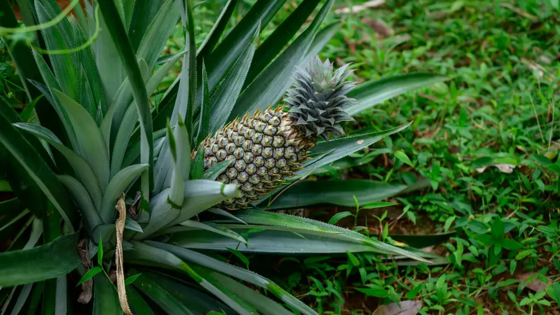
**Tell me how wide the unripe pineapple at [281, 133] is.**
9.6 centimeters.

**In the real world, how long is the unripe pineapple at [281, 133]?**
26.2 centimeters.

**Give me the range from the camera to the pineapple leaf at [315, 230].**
97.3 centimeters.

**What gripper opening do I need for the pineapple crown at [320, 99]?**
9.9 centimeters.

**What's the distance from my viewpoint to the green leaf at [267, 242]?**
108.8 centimeters.

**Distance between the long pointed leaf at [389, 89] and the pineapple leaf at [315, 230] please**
39.6 centimeters.

